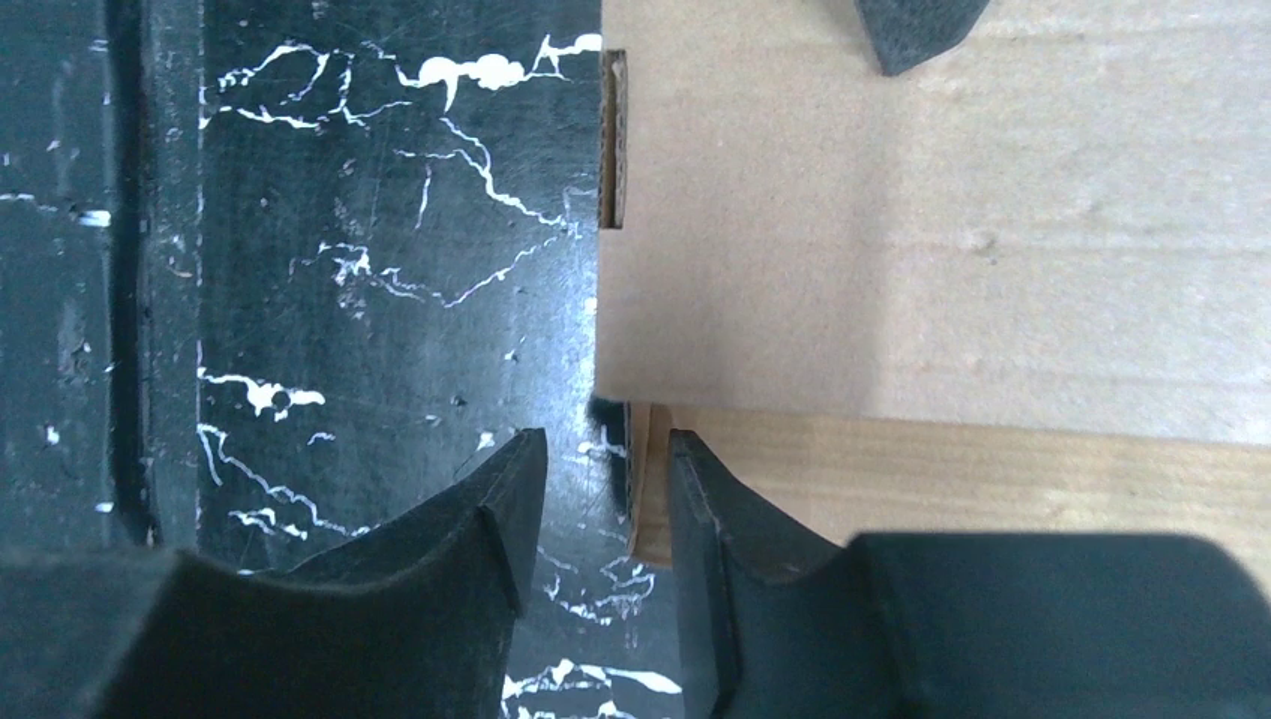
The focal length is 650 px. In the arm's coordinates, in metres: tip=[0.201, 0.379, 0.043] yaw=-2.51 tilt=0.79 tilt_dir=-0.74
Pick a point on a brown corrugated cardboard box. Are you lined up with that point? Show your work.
Brown corrugated cardboard box: pixel (951, 246)
Going straight down, the gripper lands at: (621, 425)
Error right in the picture ~ 0.065 m
Error up in the picture ~ 0.041 m
Picture right, in the arm's axes = (cos(yaw), sin(yaw)) = (cos(-2.51), sin(-2.51)) = (-0.807, -0.590)
Picture up, in the arm's axes = (-sin(yaw), cos(yaw)) = (0.590, -0.807)
Move = error right * picture right + error up * picture up = 0.065 * (-0.807, -0.590) + 0.041 * (0.590, -0.807) = (-0.028, -0.071) m
New position = tip + move = (0.201, 0.379) + (-0.028, -0.071) = (0.173, 0.308) m
Length of the move = sqrt((-0.028)**2 + (-0.071)**2) = 0.076 m
Lined up (within 0.02 m)? 0.076 >= 0.02, so no
